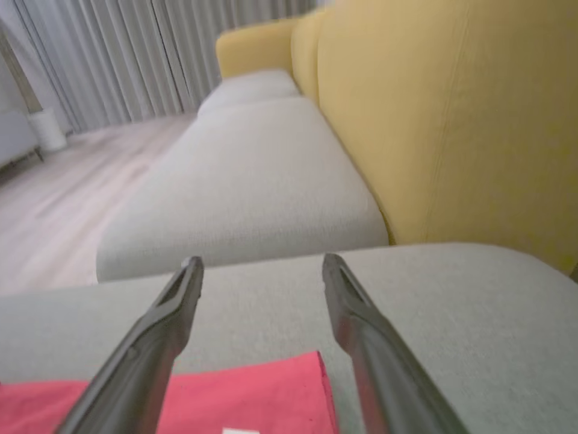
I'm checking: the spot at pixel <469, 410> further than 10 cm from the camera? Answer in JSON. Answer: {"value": true}
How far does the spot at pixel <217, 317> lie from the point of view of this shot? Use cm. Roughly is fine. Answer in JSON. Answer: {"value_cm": 30}
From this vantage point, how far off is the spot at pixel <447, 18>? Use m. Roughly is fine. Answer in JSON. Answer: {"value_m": 0.38}
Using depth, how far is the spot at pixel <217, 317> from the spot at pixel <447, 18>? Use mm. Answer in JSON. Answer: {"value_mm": 436}
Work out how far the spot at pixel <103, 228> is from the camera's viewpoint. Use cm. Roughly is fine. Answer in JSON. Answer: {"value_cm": 127}
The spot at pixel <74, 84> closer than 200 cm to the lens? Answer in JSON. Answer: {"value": false}
